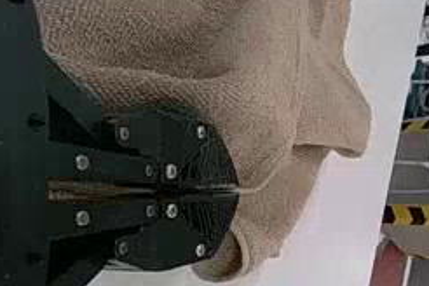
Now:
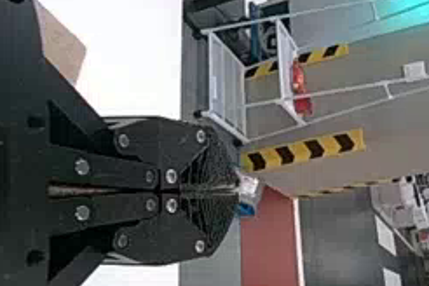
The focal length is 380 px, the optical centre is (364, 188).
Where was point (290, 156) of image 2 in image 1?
[422, 218]
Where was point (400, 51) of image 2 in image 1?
out of view
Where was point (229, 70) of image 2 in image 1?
hidden
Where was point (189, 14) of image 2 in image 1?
hidden
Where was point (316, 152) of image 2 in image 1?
out of view
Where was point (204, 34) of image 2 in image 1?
hidden
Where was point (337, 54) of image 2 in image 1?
out of view
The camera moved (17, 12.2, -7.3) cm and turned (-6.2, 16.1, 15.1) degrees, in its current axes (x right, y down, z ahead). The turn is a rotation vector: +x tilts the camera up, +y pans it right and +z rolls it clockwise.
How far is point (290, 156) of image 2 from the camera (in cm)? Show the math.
Match in image 1: (422, 218)
Lens distortion: small
Without the rotation = (422, 218) rotated by (6.2, -16.1, -15.1) degrees = (316, 175)
Shift in x = 316 - 290 = 26 px
Pixels from centre = 316 - 364 = -48 px
Depth = (focal length * move right - pixels from centre * move ahead) / shift = (380 * 17 - (-48) * (-7.3)) / 26 = (6460 - 350.4) / 26 = 6109.6 / 26 = 235.0 cm
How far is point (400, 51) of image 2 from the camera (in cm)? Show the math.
Match in image 1: out of view, so can't triangulate
Estimated depth: about 231.8 cm
